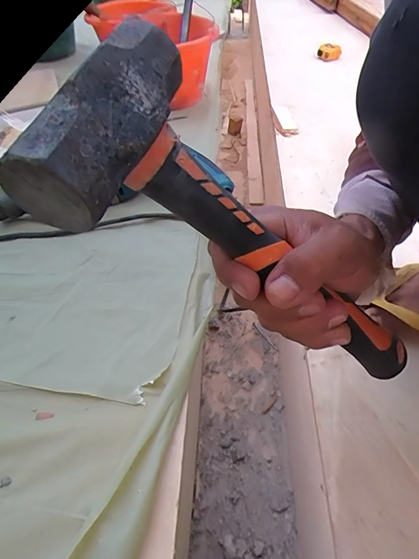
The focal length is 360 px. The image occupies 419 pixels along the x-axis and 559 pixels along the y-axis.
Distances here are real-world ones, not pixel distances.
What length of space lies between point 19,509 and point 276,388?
1.465 feet

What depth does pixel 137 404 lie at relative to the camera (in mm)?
402

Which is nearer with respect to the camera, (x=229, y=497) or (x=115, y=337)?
(x=115, y=337)

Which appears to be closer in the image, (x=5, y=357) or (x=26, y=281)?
(x=5, y=357)

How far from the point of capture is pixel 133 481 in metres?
0.334

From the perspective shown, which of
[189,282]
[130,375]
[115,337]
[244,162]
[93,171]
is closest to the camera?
[93,171]

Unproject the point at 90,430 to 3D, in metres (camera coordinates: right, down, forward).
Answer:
(-0.125, 0.158, 0.386)

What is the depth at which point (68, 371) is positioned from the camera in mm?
430

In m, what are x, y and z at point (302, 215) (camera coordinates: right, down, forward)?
(0.058, -0.040, 0.218)

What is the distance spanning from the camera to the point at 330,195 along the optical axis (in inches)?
25.88

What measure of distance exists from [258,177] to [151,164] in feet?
3.483

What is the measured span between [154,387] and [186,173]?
305 mm

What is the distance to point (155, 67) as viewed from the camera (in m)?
0.156

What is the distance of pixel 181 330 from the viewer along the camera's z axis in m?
0.463

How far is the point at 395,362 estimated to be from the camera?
0.860 ft

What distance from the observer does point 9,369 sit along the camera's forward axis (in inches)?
17.16

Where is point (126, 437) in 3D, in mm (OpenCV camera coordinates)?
(-84, 159, 370)

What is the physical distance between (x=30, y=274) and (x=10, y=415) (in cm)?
22.9

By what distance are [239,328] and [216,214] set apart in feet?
2.034

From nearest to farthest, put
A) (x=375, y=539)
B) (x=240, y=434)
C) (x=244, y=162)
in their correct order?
(x=375, y=539)
(x=240, y=434)
(x=244, y=162)

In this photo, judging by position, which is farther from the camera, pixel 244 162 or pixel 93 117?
pixel 244 162

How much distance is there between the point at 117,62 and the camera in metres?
0.143

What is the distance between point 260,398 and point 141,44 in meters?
0.618
